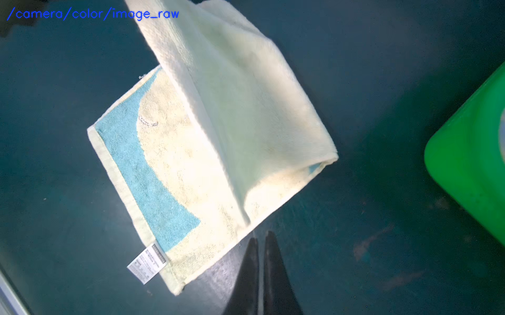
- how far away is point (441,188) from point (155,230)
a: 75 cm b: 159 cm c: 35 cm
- c
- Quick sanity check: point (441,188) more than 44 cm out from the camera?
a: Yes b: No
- b
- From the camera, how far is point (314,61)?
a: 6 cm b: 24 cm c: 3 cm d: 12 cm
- b
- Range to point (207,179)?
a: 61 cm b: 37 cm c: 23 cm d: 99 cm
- c
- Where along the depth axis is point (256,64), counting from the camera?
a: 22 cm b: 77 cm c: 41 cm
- a
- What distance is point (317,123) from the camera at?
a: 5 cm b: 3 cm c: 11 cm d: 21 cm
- d
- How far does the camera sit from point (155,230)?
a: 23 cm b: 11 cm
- a
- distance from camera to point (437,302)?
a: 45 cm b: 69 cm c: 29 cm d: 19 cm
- d
